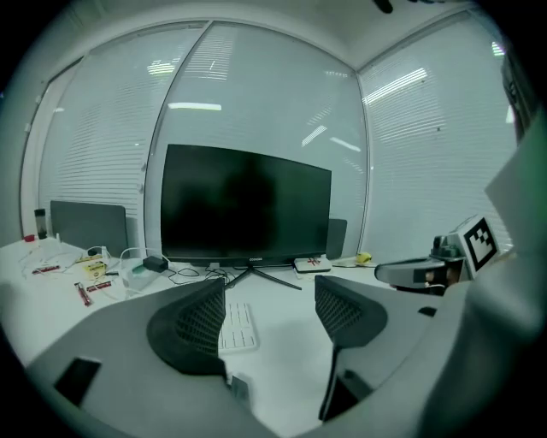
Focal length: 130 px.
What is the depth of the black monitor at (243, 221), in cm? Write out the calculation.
Physical size ≈ 36.9 cm
Edge pixels: (239, 264), (250, 152)
Size in pixels = √((250 − 239)² + (264 − 152)²) = 113 px
Depth = focal length × physical size / size in pixels = 130 × 36.9 / 113 = 42.5 cm
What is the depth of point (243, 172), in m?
0.386
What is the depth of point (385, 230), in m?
0.664
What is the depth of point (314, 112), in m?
0.604
